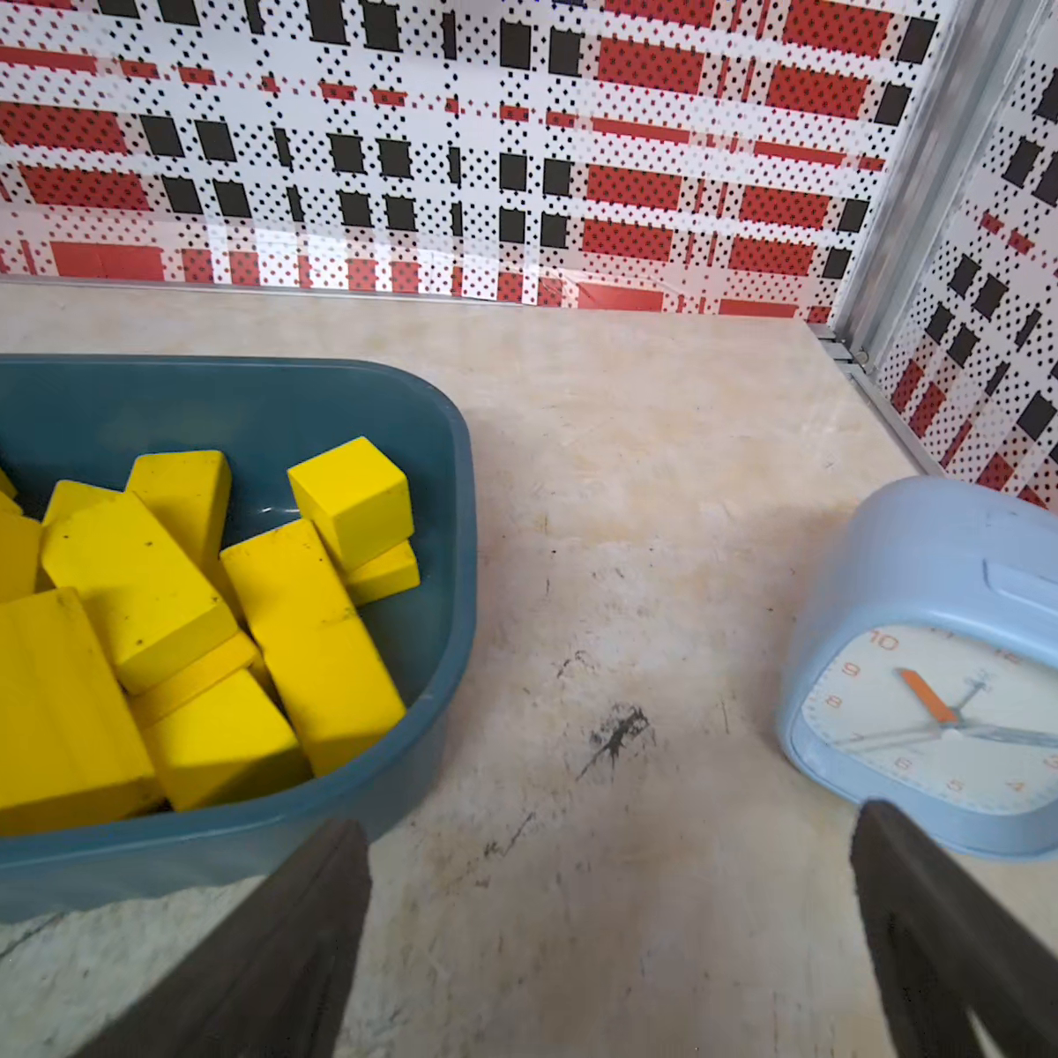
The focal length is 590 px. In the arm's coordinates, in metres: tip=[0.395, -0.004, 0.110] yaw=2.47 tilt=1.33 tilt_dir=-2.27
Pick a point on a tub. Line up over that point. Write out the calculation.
Tub: pixel (122, 403)
Going straight down, the gripper lands at: (566, 1019)
Offset right in the picture ≈ -0.175 m
Offset up in the picture ≈ 0.146 m
Picture right, in the arm's axes = (cos(yaw), sin(yaw)) = (cos(2.47), sin(2.47)) = (-0.783, 0.622)
Picture up, in the arm's axes = (-sin(yaw), cos(yaw)) = (-0.622, -0.783)
Move = offset right × picture right + offset up × picture up = -0.175 × (-0.783, 0.622) + 0.146 × (-0.622, -0.783) = (0.046, -0.223) m
Target = tip + move = (0.395, -0.004) + (0.046, -0.223) = (0.441, -0.227) m
Distance to move = √(0.046² + (-0.223)²) = 0.228 m
Lined up before moving (within 0.02 m)? 0.228 ≥ 0.02, so no
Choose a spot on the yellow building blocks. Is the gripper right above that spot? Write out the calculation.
Yellow building blocks: pixel (29, 640)
Going straight down, the gripper lands at: (566, 1019)
Offset right in the picture ≈ -0.146 m
Offset up in the picture ≈ 0.055 m
Picture right, in the arm's axes = (cos(yaw), sin(yaw)) = (cos(2.47), sin(2.47)) = (-0.783, 0.622)
Picture up, in the arm's axes = (-sin(yaw), cos(yaw)) = (-0.622, -0.783)
Move = offset right × picture right + offset up × picture up = -0.146 × (-0.783, 0.622) + 0.055 × (-0.622, -0.783) = (0.080, -0.134) m
Target = tip + move = (0.395, -0.004) + (0.080, -0.134) = (0.475, -0.138) m
Distance to move = √(0.080² + (-0.134)²) = 0.156 m
Lined up (within 0.02 m)? 0.156 ≥ 0.02, so no
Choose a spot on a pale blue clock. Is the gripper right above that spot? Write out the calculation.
Pale blue clock: pixel (982, 678)
Going straight down, the gripper lands at: (566, 1019)
Offset right in the picture ≈ 0.107 m
Offset up in the picture ≈ 0.060 m
Picture right, in the arm's axes = (cos(yaw), sin(yaw)) = (cos(2.47), sin(2.47)) = (-0.783, 0.622)
Picture up, in the arm's axes = (-sin(yaw), cos(yaw)) = (-0.622, -0.783)
Move = offset right × picture right + offset up × picture up = 0.107 × (-0.783, 0.622) + 0.060 × (-0.622, -0.783) = (-0.121, 0.020) m
Target = tip + move = (0.395, -0.004) + (-0.121, 0.020) = (0.274, 0.016) m
Distance to move = √((-0.121)² + 0.020²) = 0.123 m
Lined up (within 0.02 m)? 0.123 ≥ 0.02, so no
